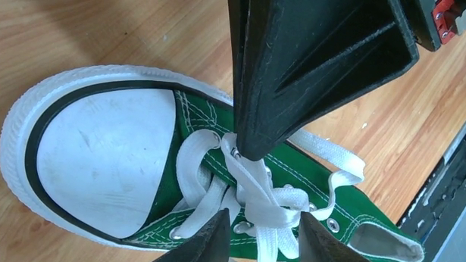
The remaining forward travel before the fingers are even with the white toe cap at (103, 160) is 0.7 centimeters.
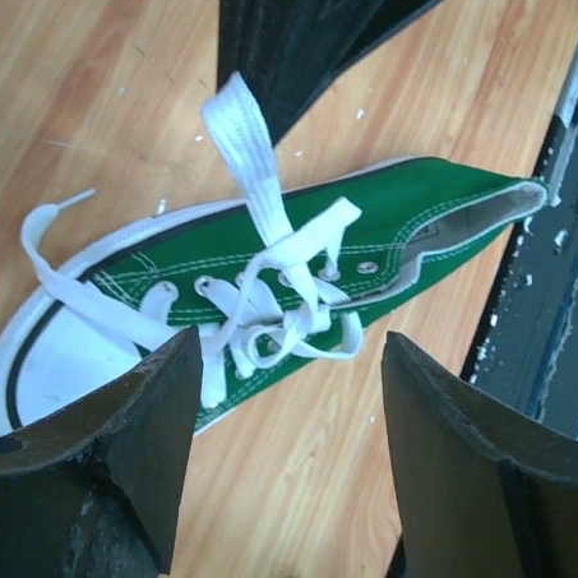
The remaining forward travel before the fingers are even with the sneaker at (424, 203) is 11.8 centimeters.
